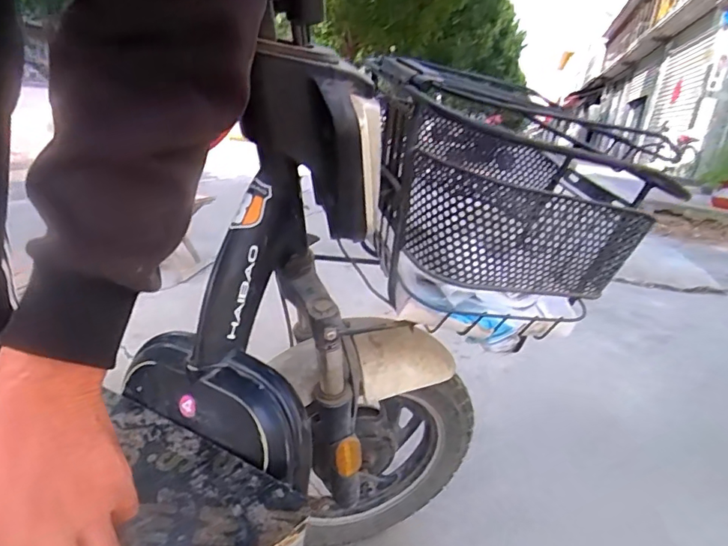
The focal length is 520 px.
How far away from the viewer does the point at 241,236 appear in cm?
48.3

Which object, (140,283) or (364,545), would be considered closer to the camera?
(140,283)

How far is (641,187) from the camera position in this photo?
56.1 centimetres

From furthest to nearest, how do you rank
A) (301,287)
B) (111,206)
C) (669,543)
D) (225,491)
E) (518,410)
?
(518,410), (669,543), (301,287), (225,491), (111,206)

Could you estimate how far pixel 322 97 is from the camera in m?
0.441

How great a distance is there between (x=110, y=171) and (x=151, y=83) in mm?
57

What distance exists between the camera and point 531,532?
91.5cm

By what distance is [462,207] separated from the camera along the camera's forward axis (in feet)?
1.455

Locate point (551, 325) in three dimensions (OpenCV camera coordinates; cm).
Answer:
(20.4, 5.7, 56.3)

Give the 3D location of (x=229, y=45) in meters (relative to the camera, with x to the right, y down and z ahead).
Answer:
(-0.080, -0.134, 0.305)

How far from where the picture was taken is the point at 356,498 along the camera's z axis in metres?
0.698

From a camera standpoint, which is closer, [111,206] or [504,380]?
[111,206]

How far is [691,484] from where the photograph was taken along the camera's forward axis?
3.643 feet

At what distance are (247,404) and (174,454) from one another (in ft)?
0.243

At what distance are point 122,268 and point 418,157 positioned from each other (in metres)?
0.266

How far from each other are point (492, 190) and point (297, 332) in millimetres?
362

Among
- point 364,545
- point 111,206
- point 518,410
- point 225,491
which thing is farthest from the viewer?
point 518,410

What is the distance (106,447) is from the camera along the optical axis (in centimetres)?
32.7

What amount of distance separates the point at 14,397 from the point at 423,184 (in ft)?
1.120

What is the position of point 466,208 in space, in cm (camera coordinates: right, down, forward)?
(8.8, -5.5, 44.3)

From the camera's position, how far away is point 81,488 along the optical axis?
30.8cm

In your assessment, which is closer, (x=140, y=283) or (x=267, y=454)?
(x=140, y=283)

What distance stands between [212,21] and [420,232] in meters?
0.259
